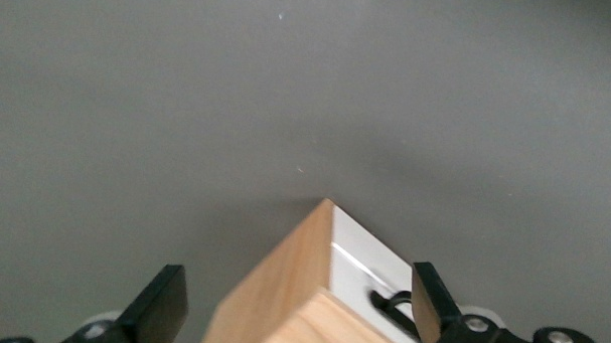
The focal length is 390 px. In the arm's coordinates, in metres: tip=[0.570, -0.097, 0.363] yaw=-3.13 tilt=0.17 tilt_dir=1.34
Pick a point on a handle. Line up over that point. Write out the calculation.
Handle: at (392, 307)
Where the gripper would land: (328, 118)
Error right in the picture: about 0.068 m
Error up in the picture: about -0.172 m
Picture right, in the arm's axes = (cos(yaw), sin(yaw)) = (cos(-3.13), sin(-3.13)) = (-1.000, -0.012)
Picture up, in the arm's axes = (-sin(yaw), cos(yaw)) = (0.012, -1.000)
Move = error right * picture right + error up * picture up = 0.068 * (-1.000, -0.012) + (-0.172) * (0.012, -1.000) = (-0.070, 0.171) m
Goal = tip + move = (0.570, -0.097) + (-0.070, 0.171) = (0.500, 0.074) m
Distance to move = sqrt((-0.070)^2 + 0.171^2) = 0.185 m
Already lined up (within 0.02 m)? 0.185 >= 0.02, so no
